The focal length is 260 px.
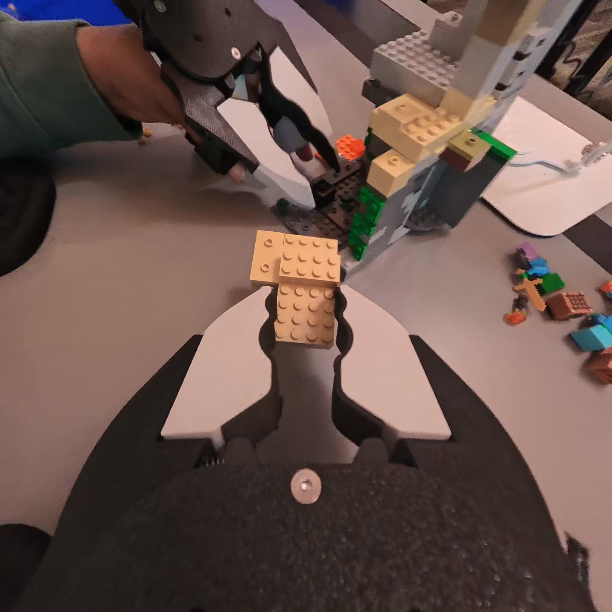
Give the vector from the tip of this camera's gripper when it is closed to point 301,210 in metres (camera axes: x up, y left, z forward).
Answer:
(0.076, 0.004, 0.083)

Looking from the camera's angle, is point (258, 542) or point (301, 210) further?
point (301, 210)

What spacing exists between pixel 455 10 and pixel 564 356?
3.325 metres

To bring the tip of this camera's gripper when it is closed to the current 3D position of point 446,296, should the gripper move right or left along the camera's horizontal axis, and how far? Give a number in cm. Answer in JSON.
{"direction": "right", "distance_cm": 10.9}

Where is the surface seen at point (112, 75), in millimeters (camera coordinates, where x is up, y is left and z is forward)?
(164, 138, 183)

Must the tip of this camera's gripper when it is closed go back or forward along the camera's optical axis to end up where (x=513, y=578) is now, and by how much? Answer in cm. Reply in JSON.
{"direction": "back", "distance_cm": 10.5}

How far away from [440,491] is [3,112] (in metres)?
0.336

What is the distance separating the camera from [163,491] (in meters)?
0.049

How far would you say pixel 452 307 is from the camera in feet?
0.643

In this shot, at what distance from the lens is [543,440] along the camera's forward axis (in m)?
0.159

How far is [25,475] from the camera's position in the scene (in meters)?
0.145

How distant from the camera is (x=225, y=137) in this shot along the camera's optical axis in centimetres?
16.9

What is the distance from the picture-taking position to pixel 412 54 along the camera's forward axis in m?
0.159

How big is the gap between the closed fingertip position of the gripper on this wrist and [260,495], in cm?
10.6

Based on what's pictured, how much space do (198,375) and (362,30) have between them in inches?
21.41

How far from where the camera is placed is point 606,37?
1110 millimetres

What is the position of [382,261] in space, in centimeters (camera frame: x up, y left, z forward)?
(3.7, -6.3, 21.2)

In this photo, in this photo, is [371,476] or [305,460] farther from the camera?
[305,460]

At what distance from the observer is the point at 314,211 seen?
0.744 ft

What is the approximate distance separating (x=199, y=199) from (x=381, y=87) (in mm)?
173

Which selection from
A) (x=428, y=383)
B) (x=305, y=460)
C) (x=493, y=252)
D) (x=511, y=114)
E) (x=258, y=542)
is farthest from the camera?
(x=511, y=114)

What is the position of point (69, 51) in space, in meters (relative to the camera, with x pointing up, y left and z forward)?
(0.175, 0.162, 0.176)

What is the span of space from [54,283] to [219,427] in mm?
222

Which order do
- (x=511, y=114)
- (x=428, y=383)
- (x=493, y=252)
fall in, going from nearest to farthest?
1. (x=428, y=383)
2. (x=493, y=252)
3. (x=511, y=114)

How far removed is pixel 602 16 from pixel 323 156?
3.711m

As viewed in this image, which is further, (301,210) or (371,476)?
(301,210)

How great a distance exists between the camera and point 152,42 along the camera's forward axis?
0.150 metres
